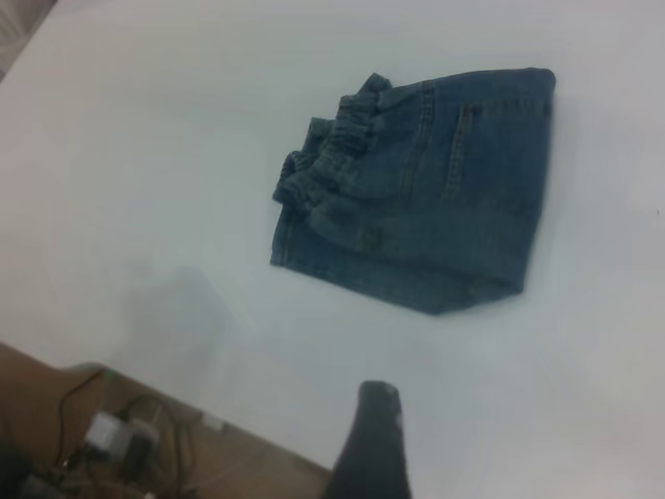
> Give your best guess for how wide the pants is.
290 millimetres
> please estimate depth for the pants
627 millimetres
